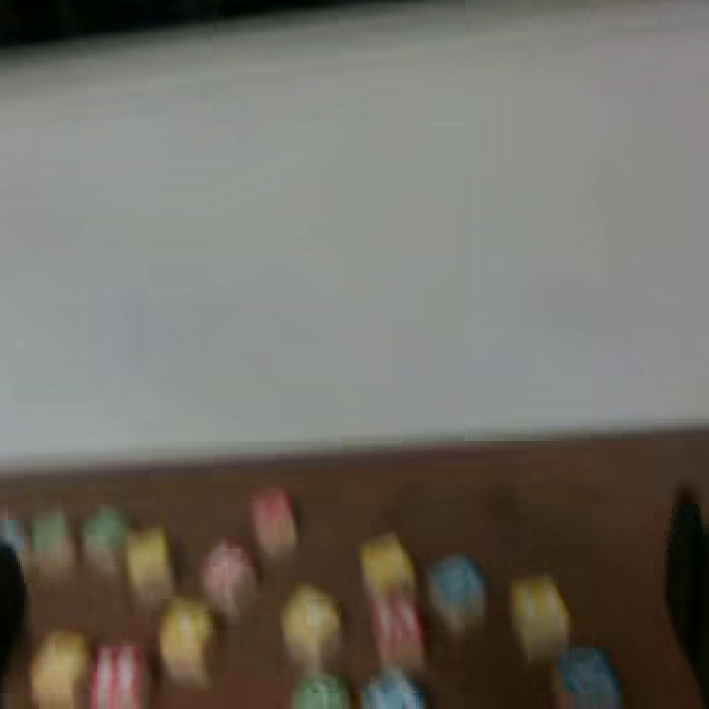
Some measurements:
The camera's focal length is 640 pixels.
Need to align with the yellow cube @ column 542, row 619: what's my horizontal and vertical correction? Measure in cm. Digits only. Positive means left and down.
=> -14.4, 28.2
What forward distance along the gripper's axis separates the fingertips from the yellow cube @ column 542, row 619? Measure in cm. Digits only.
=> 25.5
